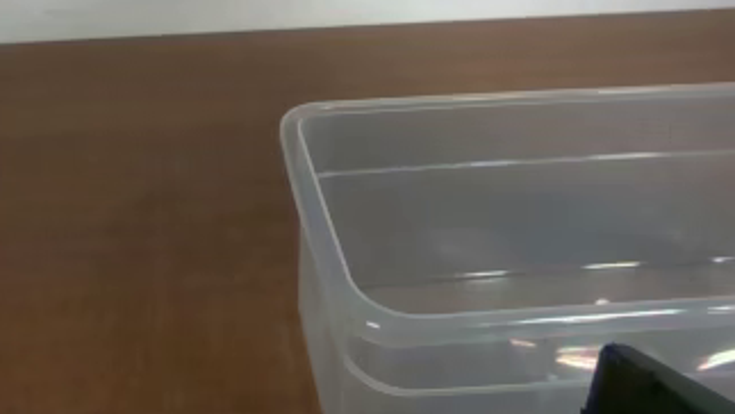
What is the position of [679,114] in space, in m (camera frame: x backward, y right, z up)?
(-0.352, 0.136, 0.042)

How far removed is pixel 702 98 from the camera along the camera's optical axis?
1.148 ft

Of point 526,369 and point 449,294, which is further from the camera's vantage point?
point 449,294

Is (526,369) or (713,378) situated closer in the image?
(526,369)

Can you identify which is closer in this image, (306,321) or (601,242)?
(306,321)

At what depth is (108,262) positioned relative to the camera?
36.3cm

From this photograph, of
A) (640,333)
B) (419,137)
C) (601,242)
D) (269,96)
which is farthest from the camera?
(269,96)

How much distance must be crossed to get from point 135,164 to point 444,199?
19.7 cm

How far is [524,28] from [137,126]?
14.15 inches

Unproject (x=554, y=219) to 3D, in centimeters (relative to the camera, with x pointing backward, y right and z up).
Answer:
(-37.0, 8.5, -0.5)

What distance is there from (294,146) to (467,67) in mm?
332

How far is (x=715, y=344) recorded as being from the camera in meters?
0.244

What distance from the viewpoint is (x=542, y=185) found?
1.166ft

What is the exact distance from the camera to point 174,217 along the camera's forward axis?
0.398m

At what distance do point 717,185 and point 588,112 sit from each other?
0.287ft

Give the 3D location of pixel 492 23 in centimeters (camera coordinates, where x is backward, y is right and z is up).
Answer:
(-66.8, 10.8, 16.3)

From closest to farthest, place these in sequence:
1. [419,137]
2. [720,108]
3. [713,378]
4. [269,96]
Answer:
1. [713,378]
2. [419,137]
3. [720,108]
4. [269,96]

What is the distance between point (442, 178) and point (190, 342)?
13.4 cm

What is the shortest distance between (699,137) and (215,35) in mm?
380

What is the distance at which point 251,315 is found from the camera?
346 millimetres

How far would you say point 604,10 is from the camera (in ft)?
2.308

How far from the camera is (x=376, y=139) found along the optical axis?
1.038 ft

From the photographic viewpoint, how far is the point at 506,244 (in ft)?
1.219
